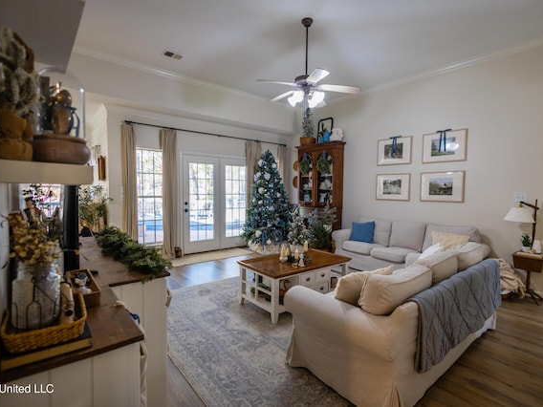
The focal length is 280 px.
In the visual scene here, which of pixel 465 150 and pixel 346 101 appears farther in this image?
pixel 346 101

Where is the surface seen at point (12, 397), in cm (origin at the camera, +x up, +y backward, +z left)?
(-65, -95, 86)

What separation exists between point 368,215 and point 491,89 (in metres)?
2.82

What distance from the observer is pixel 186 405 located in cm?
194

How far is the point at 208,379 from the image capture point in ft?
7.12

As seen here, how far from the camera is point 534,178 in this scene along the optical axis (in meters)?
3.74

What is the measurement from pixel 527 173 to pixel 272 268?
148 inches

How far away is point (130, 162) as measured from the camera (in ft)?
17.0

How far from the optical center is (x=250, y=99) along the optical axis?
6.04 m

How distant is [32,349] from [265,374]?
1.67 metres

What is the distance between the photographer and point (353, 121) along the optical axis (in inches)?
233

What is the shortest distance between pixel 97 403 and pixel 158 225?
16.0 ft

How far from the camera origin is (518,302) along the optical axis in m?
3.60

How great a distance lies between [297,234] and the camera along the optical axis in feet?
17.6

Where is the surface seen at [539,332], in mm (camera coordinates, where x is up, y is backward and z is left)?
(-1333, -2822, -2763)

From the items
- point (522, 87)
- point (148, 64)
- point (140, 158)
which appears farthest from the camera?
point (140, 158)

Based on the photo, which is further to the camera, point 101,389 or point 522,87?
point 522,87

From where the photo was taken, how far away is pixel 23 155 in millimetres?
945

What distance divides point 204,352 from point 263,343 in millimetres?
542

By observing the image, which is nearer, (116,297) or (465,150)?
(116,297)

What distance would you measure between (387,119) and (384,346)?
4724 mm

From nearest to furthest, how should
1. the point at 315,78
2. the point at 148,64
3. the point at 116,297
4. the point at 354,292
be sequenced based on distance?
the point at 116,297, the point at 354,292, the point at 315,78, the point at 148,64

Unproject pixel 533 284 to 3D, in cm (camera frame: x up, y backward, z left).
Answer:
(-111, -378, -361)
